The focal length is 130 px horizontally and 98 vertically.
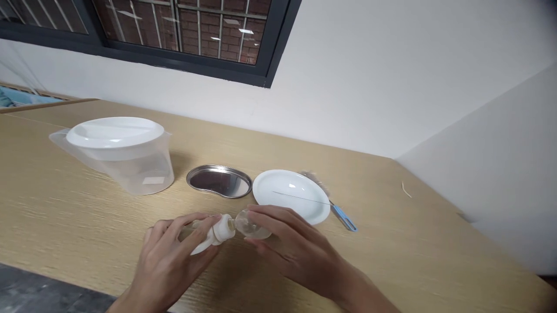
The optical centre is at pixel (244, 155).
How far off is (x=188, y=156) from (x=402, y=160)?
45.88 inches

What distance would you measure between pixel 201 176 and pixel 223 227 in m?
0.423

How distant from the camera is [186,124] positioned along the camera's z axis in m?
0.651

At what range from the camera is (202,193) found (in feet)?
1.207

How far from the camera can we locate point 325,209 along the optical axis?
0.321 metres

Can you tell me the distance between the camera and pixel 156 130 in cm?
25.0

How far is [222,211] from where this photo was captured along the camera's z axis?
326 mm

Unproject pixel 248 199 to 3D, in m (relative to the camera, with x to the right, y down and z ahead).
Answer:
(0.012, 0.159, 0.369)

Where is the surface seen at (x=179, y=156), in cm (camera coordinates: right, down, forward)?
(-24.3, 0.4, 50.7)

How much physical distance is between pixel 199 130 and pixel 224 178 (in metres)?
0.316

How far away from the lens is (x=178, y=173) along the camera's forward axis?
431 millimetres

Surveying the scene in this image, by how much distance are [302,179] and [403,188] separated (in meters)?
0.504

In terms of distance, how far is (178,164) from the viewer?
47.3 cm

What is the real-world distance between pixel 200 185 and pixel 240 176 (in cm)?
27.8

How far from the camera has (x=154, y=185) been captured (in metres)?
0.371

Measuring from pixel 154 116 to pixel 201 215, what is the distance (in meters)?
0.737

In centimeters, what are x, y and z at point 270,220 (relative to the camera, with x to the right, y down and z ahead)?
(3.1, 10.0, 15.9)

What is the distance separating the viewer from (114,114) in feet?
2.657
